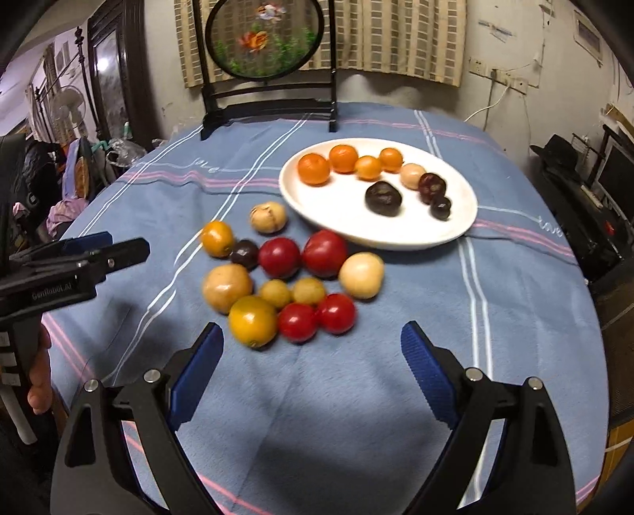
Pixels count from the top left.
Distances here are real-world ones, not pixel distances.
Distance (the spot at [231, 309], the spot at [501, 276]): 26.9 cm
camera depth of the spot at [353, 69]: 86.8 cm
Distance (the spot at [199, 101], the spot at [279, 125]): 106.9 cm
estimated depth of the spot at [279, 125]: 52.2 cm
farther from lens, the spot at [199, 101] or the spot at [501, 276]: the spot at [199, 101]
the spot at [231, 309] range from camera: 17.5 cm
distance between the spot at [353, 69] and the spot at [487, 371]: 121.4 cm
